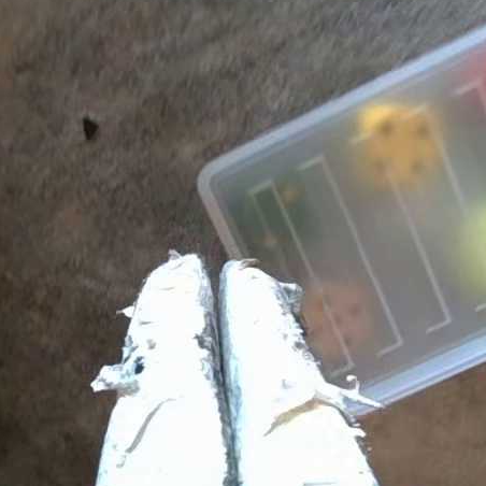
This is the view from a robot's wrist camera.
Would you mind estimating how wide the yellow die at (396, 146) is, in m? 0.049 metres
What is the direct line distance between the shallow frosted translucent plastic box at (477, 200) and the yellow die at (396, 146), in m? 0.062 metres
